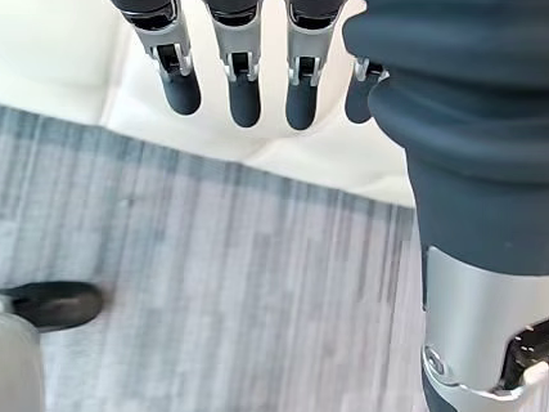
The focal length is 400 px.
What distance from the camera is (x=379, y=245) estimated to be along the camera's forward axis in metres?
0.817

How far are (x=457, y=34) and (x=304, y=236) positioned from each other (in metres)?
0.699

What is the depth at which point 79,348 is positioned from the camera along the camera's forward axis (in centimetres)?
57.8

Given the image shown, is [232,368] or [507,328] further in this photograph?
[232,368]

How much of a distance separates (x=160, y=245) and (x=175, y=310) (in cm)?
10.7

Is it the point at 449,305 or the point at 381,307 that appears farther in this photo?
the point at 381,307

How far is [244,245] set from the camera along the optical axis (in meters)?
0.689

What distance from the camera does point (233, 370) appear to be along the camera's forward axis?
0.679 m

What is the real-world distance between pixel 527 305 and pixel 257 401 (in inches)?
28.21

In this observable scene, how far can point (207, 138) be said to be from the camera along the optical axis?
17.69 inches

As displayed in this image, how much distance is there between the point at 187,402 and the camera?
64.6 cm

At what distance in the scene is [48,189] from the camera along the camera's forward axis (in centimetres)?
56.0

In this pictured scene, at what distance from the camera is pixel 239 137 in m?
0.422

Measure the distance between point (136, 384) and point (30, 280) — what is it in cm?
21.9

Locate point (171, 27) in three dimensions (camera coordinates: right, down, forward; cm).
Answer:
(-3.4, -5.9, 13.2)

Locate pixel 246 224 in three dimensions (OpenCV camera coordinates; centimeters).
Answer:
(-4.9, 3.2, 69.0)

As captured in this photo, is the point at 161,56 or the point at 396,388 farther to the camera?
the point at 396,388

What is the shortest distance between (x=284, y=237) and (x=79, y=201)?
0.338 meters

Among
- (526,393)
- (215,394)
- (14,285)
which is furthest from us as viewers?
(215,394)

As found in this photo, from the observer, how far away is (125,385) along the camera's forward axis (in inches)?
23.87

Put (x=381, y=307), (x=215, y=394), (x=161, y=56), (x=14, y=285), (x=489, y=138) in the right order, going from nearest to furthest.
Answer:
(x=489, y=138) < (x=161, y=56) < (x=14, y=285) < (x=215, y=394) < (x=381, y=307)

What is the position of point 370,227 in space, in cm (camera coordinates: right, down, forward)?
(19.4, 4.3, 80.7)

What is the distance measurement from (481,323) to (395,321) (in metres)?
0.828
